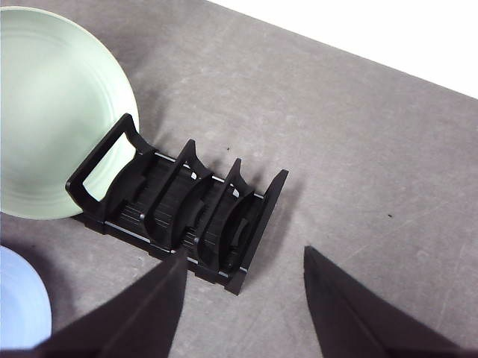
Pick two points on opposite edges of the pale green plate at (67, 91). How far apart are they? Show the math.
True size: about 19.2 cm
Edge pixels: (69, 20), (69, 215)
Size in pixels = 215 - 20 = 195 px
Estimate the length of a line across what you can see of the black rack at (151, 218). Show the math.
True size: about 18.5 cm
Edge pixels: (84, 159), (262, 233)
Size in pixels = sqrt((262 - 84)^2 + (233 - 159)^2) = 193 px
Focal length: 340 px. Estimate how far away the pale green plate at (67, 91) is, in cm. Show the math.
Depth = focal length * true size / size in pixels = 340 * 19.2 / 195 = 33.5 cm
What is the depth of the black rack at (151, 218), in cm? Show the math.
Depth = focal length * true size / size in pixels = 340 * 18.5 / 193 = 32.6 cm
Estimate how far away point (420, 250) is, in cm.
40.3
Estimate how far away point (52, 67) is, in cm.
34.5
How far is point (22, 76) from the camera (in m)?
0.323
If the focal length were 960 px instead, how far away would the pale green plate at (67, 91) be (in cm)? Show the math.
Depth = focal length * true size / size in pixels = 960 * 19.2 / 195 = 94.5 cm
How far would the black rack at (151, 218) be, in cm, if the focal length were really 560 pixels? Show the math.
Depth = focal length * true size / size in pixels = 560 * 18.5 / 193 = 53.7 cm
